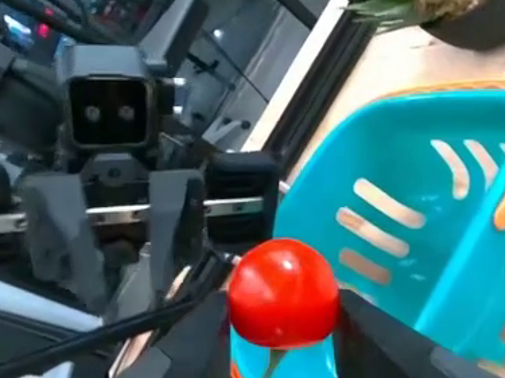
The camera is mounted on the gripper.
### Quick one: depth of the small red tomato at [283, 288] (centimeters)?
About 9.3 centimeters

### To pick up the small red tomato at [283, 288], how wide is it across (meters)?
About 0.024 meters

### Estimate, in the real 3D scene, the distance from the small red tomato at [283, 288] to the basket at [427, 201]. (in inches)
About 11.3 inches

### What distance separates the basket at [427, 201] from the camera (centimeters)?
About 34.4 centimeters

